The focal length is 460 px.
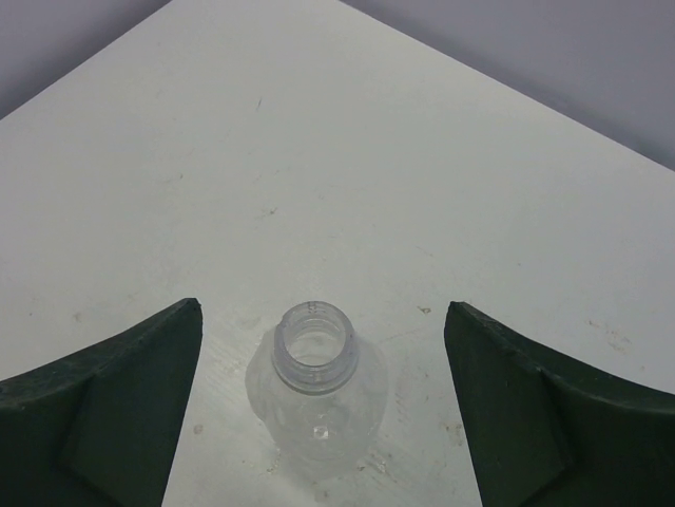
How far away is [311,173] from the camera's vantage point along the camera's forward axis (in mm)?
439

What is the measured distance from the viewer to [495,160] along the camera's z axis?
0.455 meters

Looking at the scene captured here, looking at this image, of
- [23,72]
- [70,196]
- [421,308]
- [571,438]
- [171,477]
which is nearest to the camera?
[571,438]

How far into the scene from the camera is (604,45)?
0.421m

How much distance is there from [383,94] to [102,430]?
0.462 m

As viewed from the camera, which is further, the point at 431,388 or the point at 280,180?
the point at 280,180

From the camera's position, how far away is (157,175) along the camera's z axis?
16.94 inches

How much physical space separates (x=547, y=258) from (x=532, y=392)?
35.4cm

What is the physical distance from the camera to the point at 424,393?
349mm

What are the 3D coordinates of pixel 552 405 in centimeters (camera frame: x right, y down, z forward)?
(3.7, 2.6, 7.9)

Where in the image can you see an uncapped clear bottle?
(315, 370)

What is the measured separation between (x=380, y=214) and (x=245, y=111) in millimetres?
181

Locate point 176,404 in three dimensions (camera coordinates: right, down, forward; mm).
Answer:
(-44, 42, 126)

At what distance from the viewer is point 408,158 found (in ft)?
1.481

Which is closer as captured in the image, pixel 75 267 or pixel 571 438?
pixel 571 438

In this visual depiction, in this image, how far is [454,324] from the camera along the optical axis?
0.143m

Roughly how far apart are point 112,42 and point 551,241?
1.700 feet

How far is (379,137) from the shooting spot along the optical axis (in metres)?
0.462
